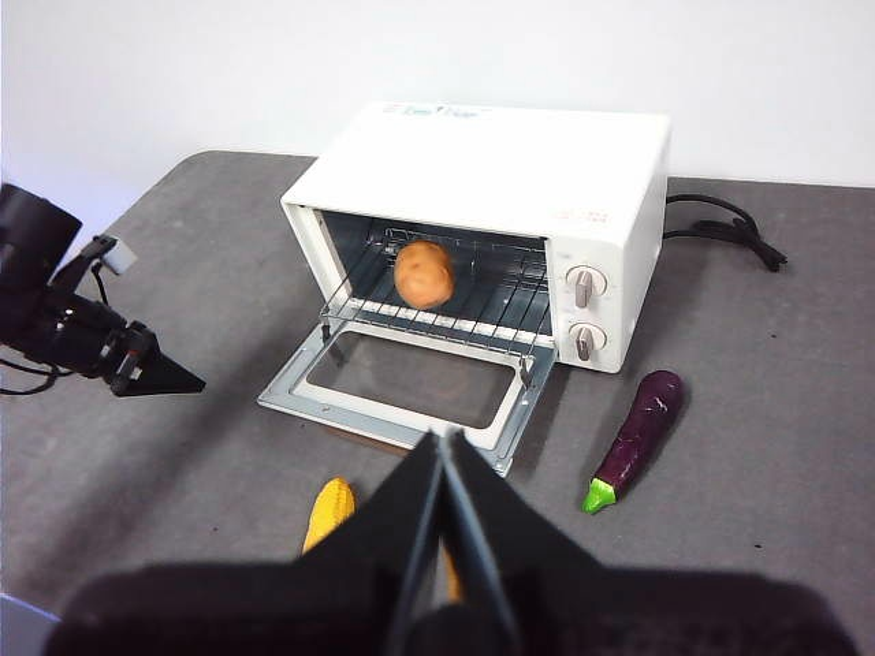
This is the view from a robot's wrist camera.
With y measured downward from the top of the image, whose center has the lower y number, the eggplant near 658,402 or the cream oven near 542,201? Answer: The cream oven.
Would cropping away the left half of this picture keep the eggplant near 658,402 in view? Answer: Yes.
